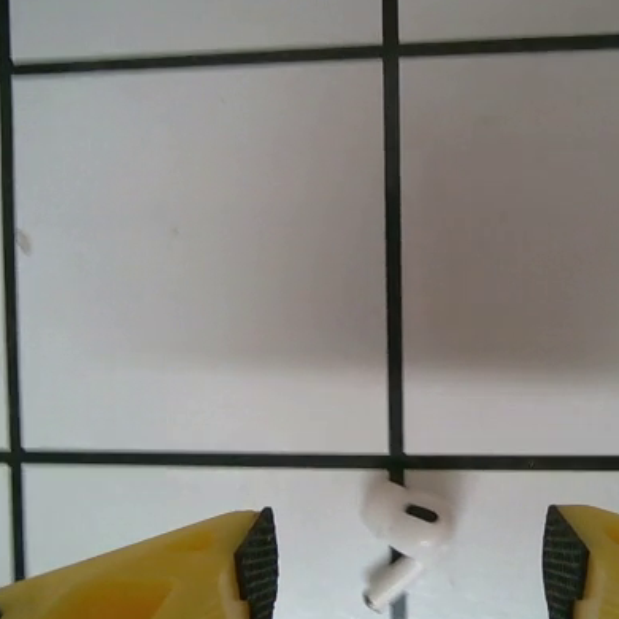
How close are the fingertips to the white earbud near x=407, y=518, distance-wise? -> approx 61 millimetres
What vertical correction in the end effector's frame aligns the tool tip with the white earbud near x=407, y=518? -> 40 millimetres down
